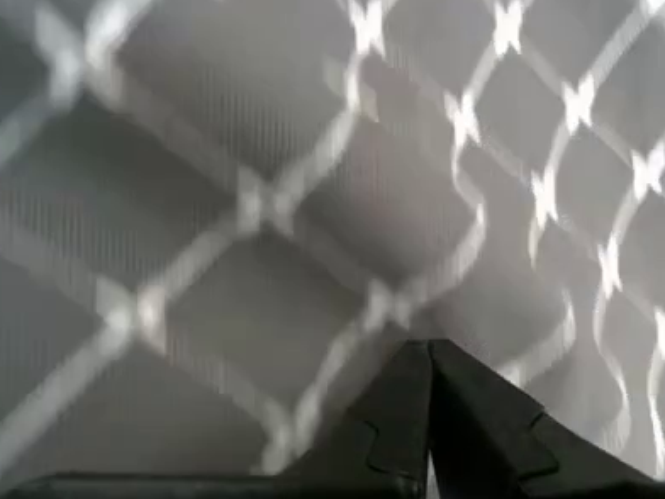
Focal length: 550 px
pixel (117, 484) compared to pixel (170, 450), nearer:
pixel (117, 484)
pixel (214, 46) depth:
102 mm
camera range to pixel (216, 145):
101 mm
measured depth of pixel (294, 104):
109 mm
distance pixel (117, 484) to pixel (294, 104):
85 mm
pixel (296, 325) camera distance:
102 mm
